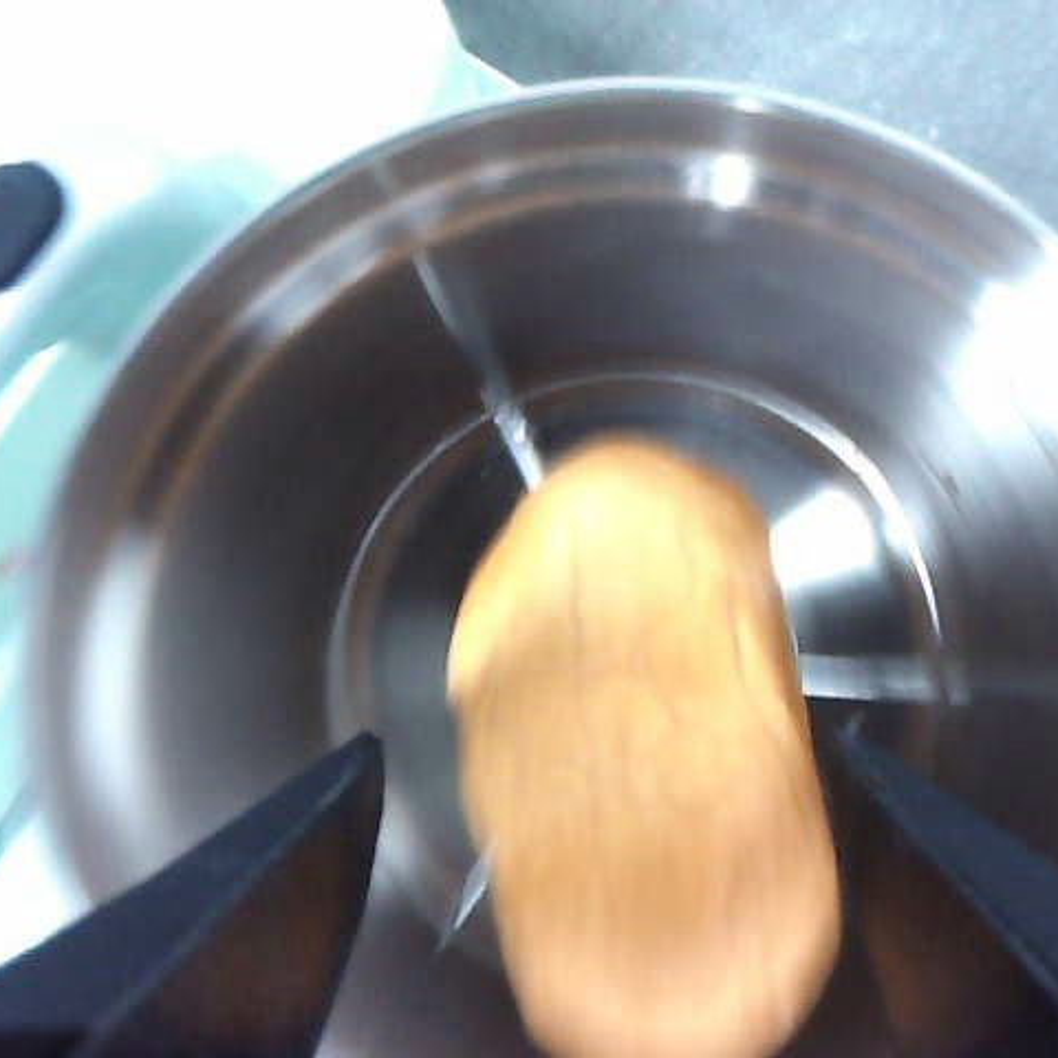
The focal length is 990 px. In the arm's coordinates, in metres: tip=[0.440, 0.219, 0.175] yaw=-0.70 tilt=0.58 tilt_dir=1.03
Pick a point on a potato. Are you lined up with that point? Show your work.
Potato: at (646, 810)
Spot straight below the gripper: (613, 764)
Error right in the picture ≈ 0.005 m
Error up in the picture ≈ -0.005 m
Picture right, in the arm's axes = (cos(yaw), sin(yaw)) = (cos(-0.70), sin(-0.70)) = (0.765, -0.644)
Picture up, in the arm's axes = (-sin(yaw), cos(yaw)) = (0.644, 0.765)
Move = error right × picture right + error up × picture up = 0.005 × (0.765, -0.644) + (-0.005) × (0.644, 0.765) = (0.001, -0.007) m
Target = tip + move = (0.440, 0.219) + (0.001, -0.007) = (0.441, 0.212) m
Length of the move = √(0.001² + (-0.007)²) = 0.007 m
Lined up (within 0.02 m)? 0.007 < 0.02, so yes
